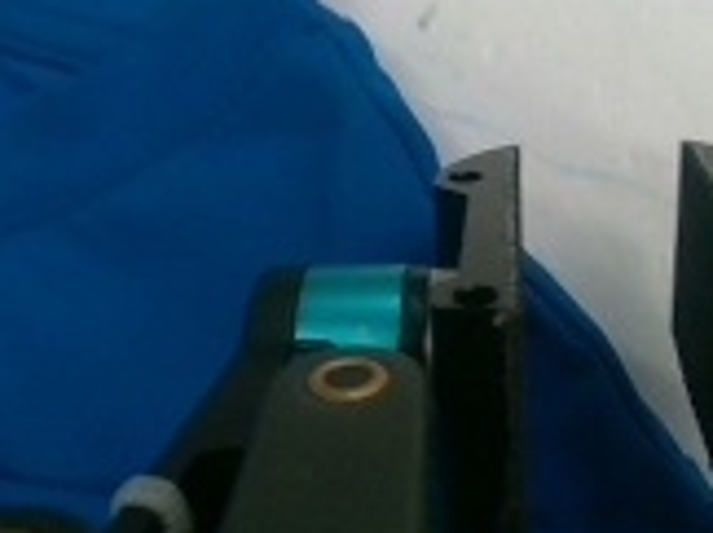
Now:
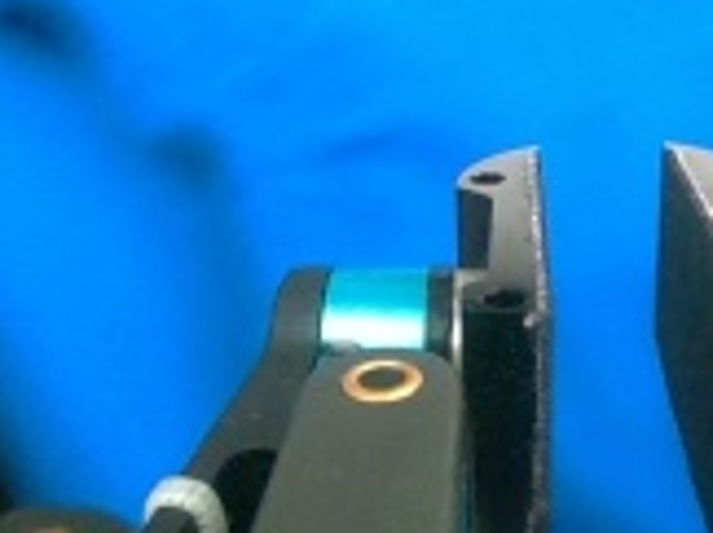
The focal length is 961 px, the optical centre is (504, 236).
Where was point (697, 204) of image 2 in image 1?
on the gripper
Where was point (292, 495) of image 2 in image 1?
on the gripper
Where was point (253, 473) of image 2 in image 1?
on the gripper
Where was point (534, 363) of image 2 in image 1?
on the gripper
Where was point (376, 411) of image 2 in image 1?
on the gripper
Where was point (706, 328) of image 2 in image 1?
on the gripper
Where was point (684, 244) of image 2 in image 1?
on the gripper
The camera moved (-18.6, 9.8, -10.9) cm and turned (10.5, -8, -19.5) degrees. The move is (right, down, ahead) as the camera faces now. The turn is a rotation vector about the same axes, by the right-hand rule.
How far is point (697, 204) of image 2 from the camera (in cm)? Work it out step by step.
In image 1: it moves with the camera, so can't triangulate
Estimated depth ≈ 9.5 cm
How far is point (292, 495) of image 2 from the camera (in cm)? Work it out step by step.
In image 1: it moves with the camera, so can't triangulate
Estimated depth ≈ 5.9 cm
